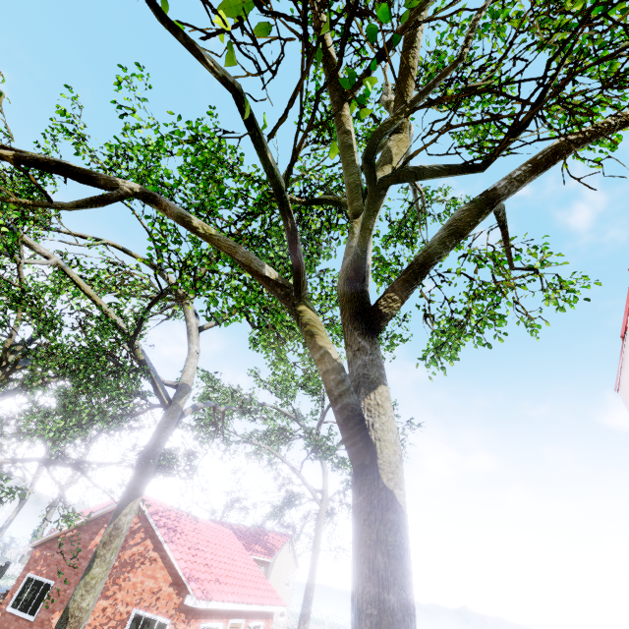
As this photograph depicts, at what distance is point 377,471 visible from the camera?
3160 millimetres

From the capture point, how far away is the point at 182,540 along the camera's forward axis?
15820mm

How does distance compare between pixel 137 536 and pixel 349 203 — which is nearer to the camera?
pixel 349 203

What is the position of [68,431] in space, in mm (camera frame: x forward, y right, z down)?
(14250, -11155, 5321)

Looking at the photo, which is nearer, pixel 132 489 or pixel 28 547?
pixel 132 489

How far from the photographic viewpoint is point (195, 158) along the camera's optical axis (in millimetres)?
7867

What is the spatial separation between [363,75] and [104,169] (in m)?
16.1

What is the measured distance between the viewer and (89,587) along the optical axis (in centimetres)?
975

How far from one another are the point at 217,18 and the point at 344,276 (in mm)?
3436

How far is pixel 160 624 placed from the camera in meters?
12.9

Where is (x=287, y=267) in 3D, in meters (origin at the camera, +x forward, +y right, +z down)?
(8.20, -0.70, -1.22)

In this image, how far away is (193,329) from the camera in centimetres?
1559

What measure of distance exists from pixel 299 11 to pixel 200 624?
65.7 ft

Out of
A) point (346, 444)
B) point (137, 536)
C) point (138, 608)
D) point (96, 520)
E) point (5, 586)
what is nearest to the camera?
point (346, 444)

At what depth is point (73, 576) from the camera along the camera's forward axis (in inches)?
594

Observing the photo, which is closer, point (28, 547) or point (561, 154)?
point (561, 154)

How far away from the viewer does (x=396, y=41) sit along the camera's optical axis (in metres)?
2.54

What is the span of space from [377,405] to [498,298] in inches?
199

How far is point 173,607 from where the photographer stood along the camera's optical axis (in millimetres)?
13117

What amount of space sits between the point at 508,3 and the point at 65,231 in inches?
907

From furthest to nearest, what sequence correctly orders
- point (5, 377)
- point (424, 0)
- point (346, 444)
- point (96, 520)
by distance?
1. point (96, 520)
2. point (5, 377)
3. point (424, 0)
4. point (346, 444)

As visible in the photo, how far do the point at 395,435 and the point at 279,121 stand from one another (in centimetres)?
320

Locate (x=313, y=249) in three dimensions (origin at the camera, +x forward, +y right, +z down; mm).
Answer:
(8148, -38, -1693)
